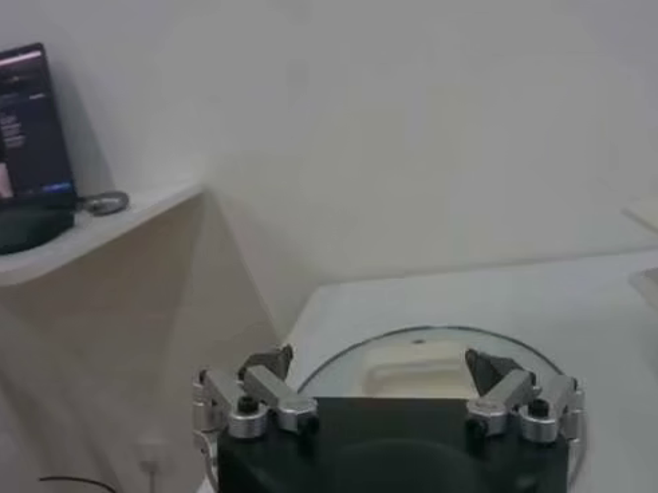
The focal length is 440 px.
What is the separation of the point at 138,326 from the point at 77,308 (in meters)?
0.133

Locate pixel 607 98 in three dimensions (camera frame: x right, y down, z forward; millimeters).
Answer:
(356, -189, 538)

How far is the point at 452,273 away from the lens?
2.153 feet

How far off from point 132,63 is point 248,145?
214mm

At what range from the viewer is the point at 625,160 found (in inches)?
21.88

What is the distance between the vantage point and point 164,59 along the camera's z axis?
0.676 meters

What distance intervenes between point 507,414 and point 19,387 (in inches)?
46.54

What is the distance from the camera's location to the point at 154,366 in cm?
89.7

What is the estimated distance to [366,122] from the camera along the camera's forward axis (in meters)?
0.627

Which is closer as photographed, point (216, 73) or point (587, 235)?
point (587, 235)

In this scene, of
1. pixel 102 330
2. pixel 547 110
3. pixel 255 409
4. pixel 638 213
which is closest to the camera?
pixel 255 409

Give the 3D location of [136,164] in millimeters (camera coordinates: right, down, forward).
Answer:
(-314, -134, 747)

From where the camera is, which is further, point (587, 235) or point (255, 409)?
point (587, 235)

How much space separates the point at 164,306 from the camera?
2.739 feet

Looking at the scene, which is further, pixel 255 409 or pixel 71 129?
pixel 71 129

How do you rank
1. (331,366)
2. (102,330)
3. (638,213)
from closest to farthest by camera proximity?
(638,213)
(331,366)
(102,330)

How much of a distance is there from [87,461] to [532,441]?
1.199 meters

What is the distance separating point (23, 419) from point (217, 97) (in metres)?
0.913

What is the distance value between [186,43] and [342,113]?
0.817 ft

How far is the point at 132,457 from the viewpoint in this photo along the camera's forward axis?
3.335 ft

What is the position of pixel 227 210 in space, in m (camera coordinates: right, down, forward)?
(-0.164, -0.057, 0.733)

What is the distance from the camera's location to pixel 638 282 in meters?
0.295

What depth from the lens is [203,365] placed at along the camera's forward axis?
0.864 metres
